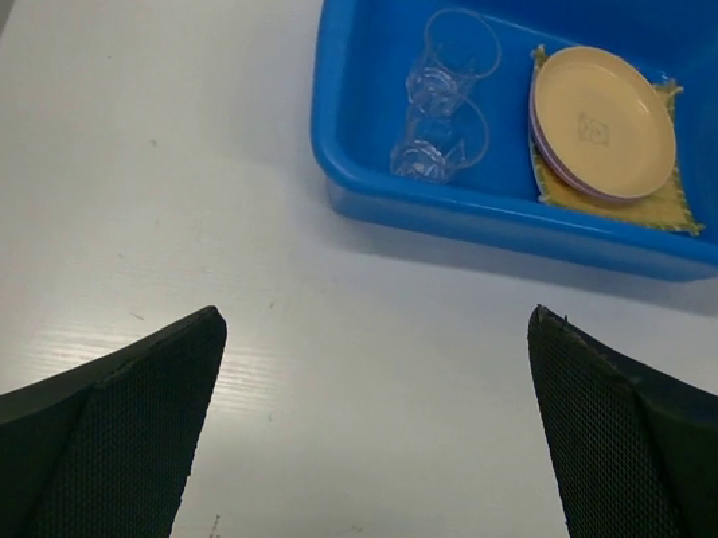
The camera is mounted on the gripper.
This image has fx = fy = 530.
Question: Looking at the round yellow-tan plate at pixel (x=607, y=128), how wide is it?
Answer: about 19.7 cm

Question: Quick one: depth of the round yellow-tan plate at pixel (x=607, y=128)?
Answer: about 64.1 cm

